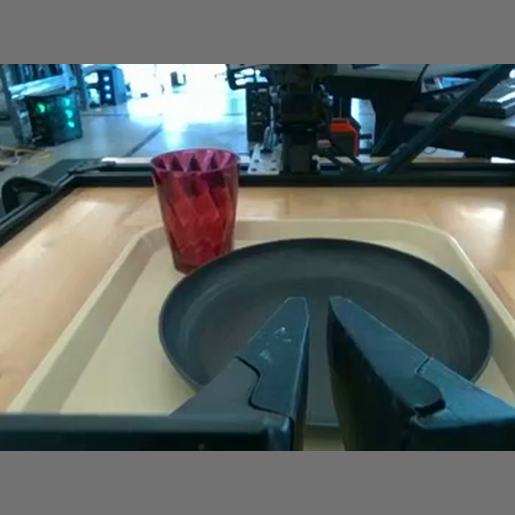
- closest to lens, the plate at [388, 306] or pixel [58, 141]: plate at [388, 306]
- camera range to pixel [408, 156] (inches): 29
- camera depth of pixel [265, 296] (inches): 17
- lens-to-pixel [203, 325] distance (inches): 15
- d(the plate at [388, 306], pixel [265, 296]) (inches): 4
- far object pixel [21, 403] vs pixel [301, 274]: pixel [301, 274]
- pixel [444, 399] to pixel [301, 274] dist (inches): 15
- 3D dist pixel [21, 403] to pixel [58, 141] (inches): 189
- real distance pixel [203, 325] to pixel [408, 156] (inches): 20
